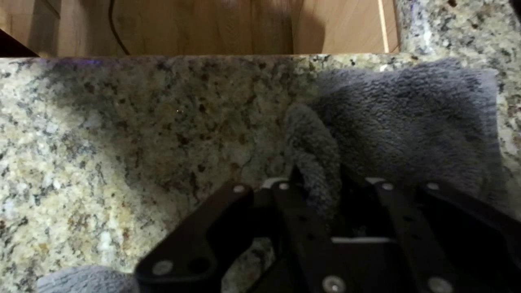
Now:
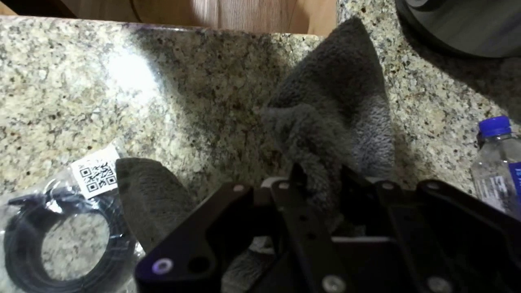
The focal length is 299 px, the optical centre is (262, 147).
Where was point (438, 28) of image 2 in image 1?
out of view
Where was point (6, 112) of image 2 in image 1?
out of view
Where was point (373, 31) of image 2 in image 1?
[474, 39]
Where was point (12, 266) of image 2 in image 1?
out of view
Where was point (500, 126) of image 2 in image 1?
out of view
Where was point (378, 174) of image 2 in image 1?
moved
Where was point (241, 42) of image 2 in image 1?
[241, 77]
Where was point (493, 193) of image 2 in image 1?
out of view
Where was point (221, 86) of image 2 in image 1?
[207, 165]
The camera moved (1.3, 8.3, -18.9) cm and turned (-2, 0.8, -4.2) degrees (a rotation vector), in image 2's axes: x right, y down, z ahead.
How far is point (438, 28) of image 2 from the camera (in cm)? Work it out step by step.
In image 1: out of view, so can't triangulate
Depth by eye ~ 37.7 cm
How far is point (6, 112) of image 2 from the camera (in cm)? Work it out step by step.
In image 1: out of view, so can't triangulate
Depth by eye ~ 37.2 cm
